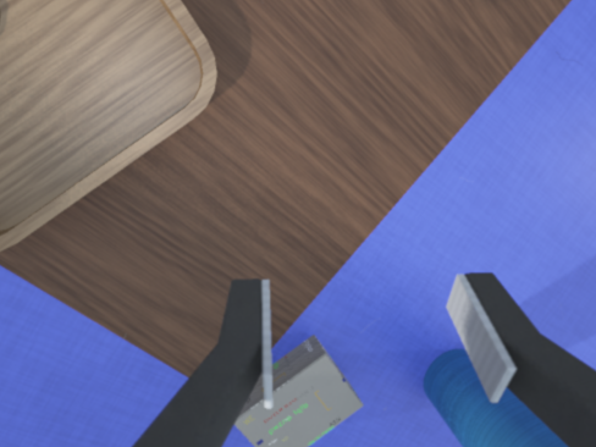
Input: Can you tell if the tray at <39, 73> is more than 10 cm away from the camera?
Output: yes
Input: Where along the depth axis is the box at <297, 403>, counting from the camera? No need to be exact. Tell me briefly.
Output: Close to 25 cm.
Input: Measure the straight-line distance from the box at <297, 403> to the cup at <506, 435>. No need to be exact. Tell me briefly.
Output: Somewhere around 11 cm.
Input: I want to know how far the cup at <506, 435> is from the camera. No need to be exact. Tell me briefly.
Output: Depth: 24 cm.
